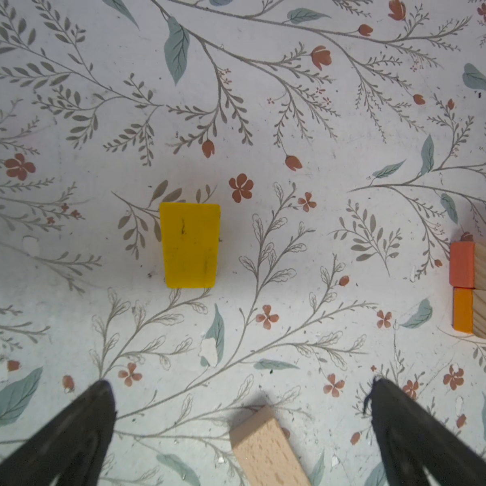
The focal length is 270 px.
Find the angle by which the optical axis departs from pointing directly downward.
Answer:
9°
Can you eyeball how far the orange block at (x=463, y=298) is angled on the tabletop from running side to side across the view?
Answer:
87°
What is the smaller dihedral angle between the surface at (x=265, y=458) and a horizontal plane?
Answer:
1°
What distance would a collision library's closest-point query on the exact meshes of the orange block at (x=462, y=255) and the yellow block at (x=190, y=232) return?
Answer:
17.1 centimeters
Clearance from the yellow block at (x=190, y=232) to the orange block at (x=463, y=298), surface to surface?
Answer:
17.3 centimeters
